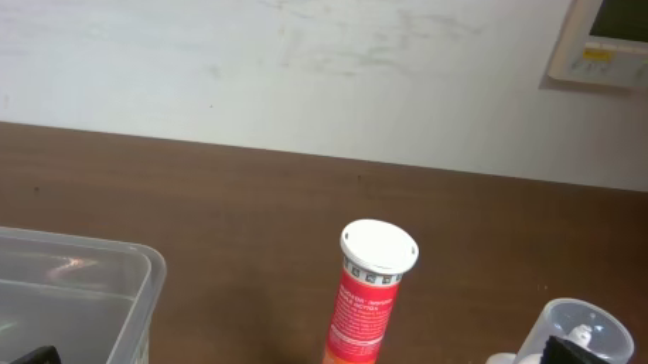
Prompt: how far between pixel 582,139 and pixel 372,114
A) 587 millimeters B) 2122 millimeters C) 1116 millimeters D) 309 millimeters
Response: D)

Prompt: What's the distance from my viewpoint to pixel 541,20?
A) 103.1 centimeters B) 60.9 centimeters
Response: B)

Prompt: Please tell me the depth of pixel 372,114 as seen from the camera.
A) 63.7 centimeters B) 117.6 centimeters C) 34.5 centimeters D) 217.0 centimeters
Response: A)

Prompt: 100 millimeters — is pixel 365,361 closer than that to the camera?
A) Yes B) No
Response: B)

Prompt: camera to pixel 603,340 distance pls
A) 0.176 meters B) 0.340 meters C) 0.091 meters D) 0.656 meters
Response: A)

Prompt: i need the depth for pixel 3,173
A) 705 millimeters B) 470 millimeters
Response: B)

